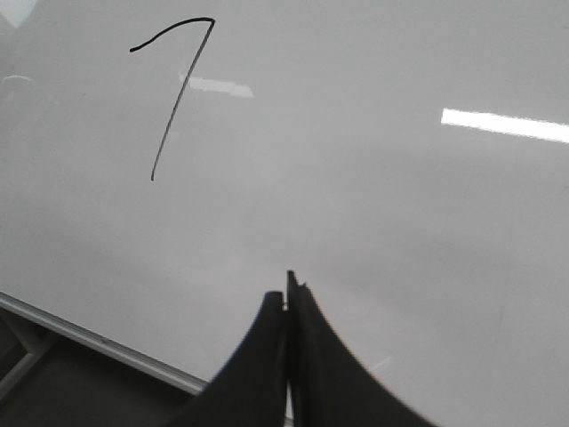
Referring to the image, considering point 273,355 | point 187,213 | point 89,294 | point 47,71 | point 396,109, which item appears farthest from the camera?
point 89,294

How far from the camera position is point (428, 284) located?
33.6 cm

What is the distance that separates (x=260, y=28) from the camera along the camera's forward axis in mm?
364

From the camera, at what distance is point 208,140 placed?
0.40 m

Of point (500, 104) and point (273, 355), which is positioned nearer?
point (273, 355)

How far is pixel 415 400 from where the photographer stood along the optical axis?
1.167 ft

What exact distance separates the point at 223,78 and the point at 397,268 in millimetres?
219

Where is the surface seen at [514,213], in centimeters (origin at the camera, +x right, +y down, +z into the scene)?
(16.1, 0.7, 30.6)

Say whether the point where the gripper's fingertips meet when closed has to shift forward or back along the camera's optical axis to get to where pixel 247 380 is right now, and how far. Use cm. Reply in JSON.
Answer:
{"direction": "back", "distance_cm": 4.3}

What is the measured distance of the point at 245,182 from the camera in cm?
39.0

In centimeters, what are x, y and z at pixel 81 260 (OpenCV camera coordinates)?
(-22.2, 6.3, 48.8)

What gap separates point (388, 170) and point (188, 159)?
187mm

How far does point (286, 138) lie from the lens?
1.202ft

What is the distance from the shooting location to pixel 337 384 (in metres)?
0.07

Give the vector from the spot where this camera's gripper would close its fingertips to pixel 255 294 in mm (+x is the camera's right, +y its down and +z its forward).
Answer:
(-27, 51, 285)

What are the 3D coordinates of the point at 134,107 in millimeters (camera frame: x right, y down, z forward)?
(-143, -94, 429)

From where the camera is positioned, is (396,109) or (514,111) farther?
(396,109)

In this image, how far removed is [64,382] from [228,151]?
106.0cm

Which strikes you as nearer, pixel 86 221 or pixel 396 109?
pixel 396 109

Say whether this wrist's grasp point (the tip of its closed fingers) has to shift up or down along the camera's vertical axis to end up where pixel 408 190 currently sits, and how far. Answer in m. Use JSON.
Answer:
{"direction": "up", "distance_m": 0.041}

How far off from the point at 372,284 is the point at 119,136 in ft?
0.93

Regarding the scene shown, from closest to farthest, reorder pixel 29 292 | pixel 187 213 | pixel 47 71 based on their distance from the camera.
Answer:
pixel 187 213 < pixel 47 71 < pixel 29 292

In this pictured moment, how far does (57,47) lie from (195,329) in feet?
1.04

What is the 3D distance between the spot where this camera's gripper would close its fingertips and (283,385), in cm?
3.5

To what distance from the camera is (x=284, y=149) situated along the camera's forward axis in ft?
1.21

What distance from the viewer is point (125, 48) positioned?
1.379ft

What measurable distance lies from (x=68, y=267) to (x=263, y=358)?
1.575 feet
